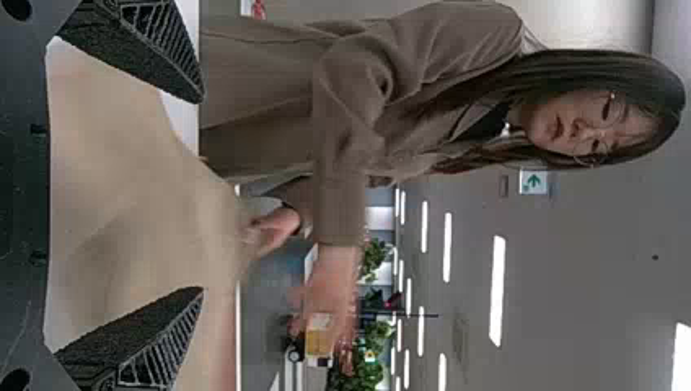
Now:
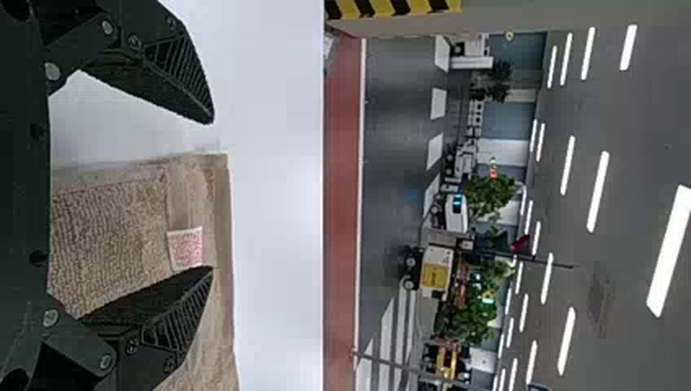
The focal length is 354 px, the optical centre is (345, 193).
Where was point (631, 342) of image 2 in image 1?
[486, 374]
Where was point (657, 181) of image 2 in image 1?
[483, 234]
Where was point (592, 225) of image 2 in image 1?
[447, 276]
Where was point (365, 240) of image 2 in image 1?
[245, 312]
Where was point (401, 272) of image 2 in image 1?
[285, 344]
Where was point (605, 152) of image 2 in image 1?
[448, 212]
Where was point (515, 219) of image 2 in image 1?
[390, 279]
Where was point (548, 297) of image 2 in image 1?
[424, 348]
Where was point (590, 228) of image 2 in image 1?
[446, 279]
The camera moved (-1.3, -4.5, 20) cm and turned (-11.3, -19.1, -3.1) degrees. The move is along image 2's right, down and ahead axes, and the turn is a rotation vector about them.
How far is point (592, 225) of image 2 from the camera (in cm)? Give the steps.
In image 1: (447, 276)
Lens distortion: small
Without the rotation = (447, 276) rotated by (11.3, 19.1, 3.1) degrees = (585, 221)
Parallax in x = 585 - 592 = -7 px, too small to triangulate
Estimated depth: about 548.1 cm
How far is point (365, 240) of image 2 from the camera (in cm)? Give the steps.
In image 1: (245, 312)
Lens distortion: small
Without the rotation = (245, 312) rotated by (11.3, 19.1, 3.1) degrees = (364, 233)
Parallax in y = 233 - 240 = -7 px, too small to triangulate
Estimated depth: about 357.4 cm
